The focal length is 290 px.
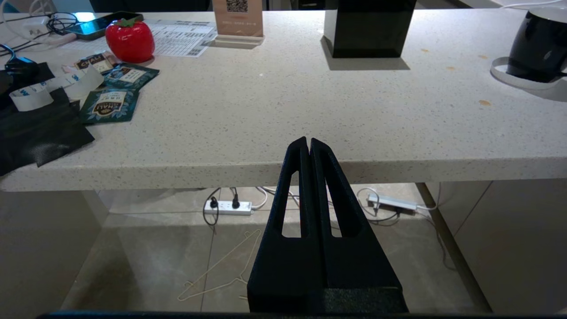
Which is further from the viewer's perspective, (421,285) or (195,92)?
(421,285)

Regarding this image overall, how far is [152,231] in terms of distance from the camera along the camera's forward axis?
1.300 m

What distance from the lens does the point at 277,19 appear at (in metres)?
0.747

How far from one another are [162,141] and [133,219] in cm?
113.9

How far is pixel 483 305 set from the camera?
106.7cm

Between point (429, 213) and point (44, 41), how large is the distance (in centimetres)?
149.2

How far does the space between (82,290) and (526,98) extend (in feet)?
4.871

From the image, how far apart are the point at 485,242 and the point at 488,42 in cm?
69.1

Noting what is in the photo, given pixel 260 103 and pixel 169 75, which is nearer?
pixel 260 103

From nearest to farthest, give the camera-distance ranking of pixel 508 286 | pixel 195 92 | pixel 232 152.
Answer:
pixel 232 152, pixel 195 92, pixel 508 286

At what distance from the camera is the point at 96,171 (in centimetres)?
35.5

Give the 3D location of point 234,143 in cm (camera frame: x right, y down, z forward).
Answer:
(-6.4, -2.6, 38.1)

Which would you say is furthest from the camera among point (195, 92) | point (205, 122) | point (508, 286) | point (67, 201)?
point (67, 201)

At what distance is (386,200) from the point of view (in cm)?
141.2

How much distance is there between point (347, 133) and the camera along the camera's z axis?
0.395 meters

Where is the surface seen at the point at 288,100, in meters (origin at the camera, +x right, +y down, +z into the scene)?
(0.008, -0.099, 0.456)

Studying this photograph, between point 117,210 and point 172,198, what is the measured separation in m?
0.258

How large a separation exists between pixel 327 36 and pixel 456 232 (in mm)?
974

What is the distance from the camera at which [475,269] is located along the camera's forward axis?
1033 mm

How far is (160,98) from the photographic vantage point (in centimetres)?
46.0

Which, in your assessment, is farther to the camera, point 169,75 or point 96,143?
point 169,75

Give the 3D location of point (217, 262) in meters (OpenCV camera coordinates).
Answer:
(-0.277, 0.414, 1.197)

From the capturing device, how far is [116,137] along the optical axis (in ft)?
1.281
